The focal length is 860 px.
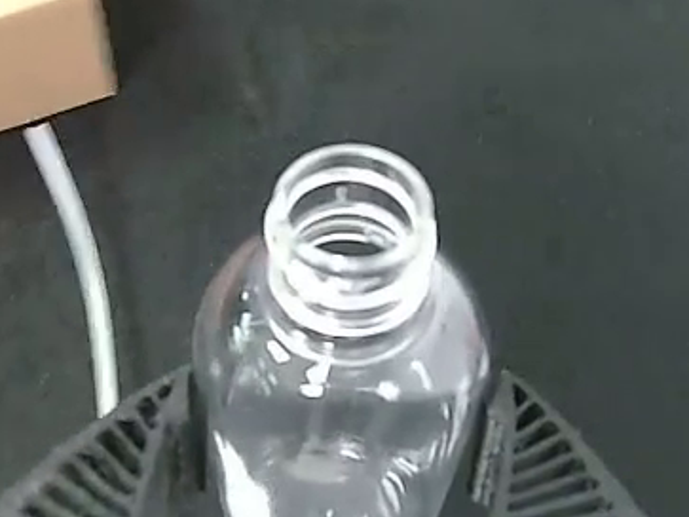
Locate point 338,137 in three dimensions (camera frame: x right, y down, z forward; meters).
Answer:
(-0.002, -0.033, 0.239)

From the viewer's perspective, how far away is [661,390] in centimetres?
23.4

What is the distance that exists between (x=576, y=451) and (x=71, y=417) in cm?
14.0

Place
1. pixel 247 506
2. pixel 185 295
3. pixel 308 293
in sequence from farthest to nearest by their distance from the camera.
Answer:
1. pixel 185 295
2. pixel 247 506
3. pixel 308 293

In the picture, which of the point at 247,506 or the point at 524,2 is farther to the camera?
the point at 524,2

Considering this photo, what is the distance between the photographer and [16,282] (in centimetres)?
21.9

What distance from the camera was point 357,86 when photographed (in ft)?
0.800

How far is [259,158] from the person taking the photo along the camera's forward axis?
235 mm

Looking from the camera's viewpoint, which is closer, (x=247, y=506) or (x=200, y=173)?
(x=247, y=506)

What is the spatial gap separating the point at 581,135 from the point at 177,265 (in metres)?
0.119

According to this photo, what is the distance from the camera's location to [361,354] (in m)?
0.113

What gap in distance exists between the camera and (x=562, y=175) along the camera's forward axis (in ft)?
0.805

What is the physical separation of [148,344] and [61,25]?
8.1 cm

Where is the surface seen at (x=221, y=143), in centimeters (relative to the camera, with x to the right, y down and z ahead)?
(-3.4, -3.1, 23.4)

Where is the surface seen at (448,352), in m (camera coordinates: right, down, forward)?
(0.014, 0.013, 0.119)

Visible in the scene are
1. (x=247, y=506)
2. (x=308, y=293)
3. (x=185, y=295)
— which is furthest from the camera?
(x=185, y=295)

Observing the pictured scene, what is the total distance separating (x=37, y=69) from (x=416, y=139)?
0.336 ft

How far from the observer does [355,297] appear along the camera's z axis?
106 millimetres

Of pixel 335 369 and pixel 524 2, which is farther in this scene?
pixel 524 2

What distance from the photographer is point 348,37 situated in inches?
9.75

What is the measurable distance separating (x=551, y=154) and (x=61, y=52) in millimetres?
135

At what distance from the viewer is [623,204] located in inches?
9.67
